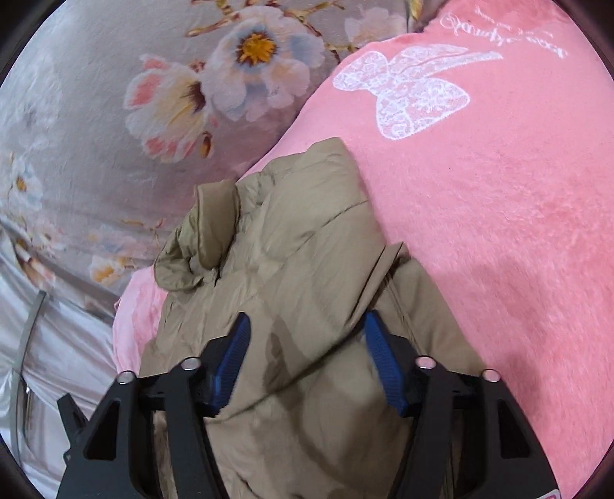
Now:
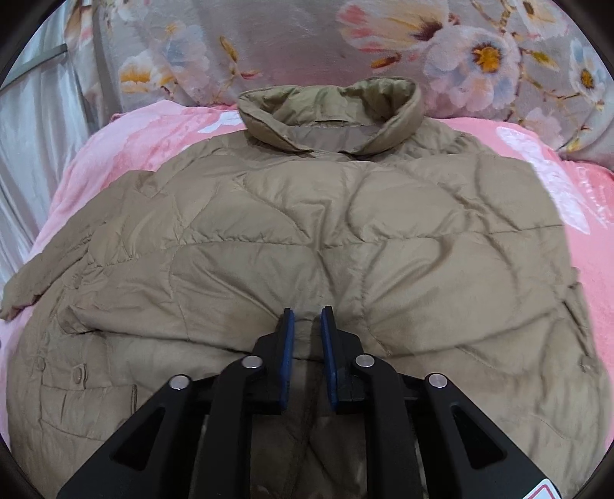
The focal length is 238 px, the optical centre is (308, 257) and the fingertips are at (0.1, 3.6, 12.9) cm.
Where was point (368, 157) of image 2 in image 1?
[223, 262]
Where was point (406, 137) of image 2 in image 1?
[236, 218]
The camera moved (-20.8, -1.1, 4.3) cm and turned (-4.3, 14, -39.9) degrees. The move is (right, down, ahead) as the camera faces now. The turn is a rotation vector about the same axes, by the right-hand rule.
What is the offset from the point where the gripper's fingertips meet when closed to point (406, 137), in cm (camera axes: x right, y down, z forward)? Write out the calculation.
Same point in image 1: (236, 218)
Lens distortion: too large to triangulate
Depth by eye: about 21.7 cm
Right of the camera: about 10.6 cm
Down from the camera: about -12.9 cm
From the fingertips = (right, down, depth) - fingertips = (10.6, -12.9, 21.7) - (0.1, 3.6, 12.9) = (10.5, -16.5, 8.8) cm
Between the fingers? no
